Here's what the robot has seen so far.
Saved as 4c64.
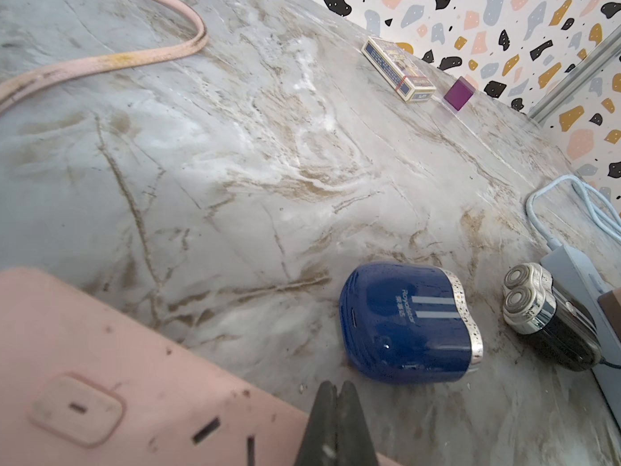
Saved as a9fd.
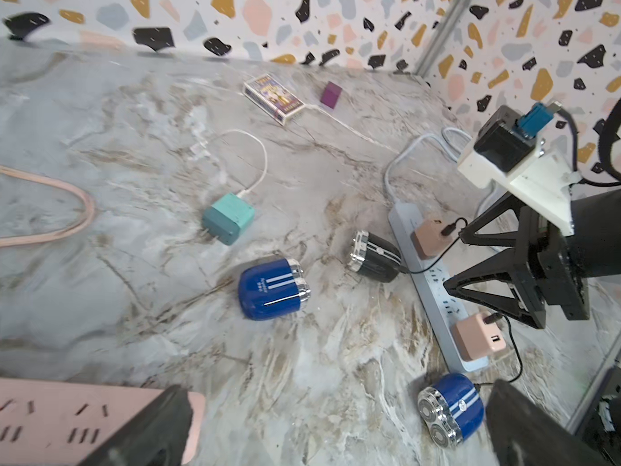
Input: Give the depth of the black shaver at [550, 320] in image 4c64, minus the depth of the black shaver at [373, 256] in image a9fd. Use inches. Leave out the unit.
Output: -6.9
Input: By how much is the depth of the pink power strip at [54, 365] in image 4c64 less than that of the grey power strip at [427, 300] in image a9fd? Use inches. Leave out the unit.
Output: 12.8
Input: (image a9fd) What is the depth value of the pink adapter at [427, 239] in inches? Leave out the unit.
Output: 15.6
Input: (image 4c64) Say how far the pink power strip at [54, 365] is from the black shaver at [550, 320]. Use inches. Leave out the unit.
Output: 9.7
